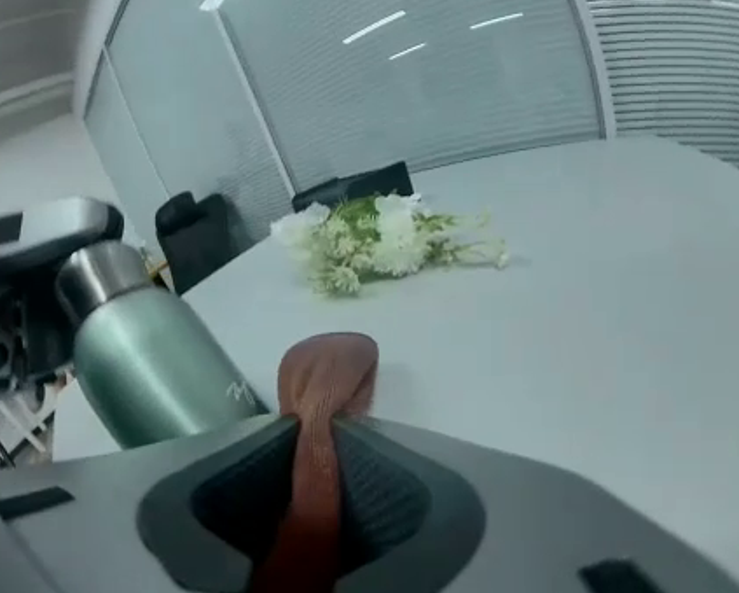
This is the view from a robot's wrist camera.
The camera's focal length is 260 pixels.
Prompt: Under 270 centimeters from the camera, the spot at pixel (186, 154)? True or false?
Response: true

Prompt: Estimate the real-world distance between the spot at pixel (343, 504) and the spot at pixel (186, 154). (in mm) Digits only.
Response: 1725

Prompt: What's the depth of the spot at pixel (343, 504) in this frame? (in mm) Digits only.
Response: 91

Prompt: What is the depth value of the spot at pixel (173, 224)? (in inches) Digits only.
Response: 46.3

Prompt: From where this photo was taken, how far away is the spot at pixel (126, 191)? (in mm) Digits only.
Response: 1671

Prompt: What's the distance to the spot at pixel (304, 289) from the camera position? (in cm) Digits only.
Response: 32.1

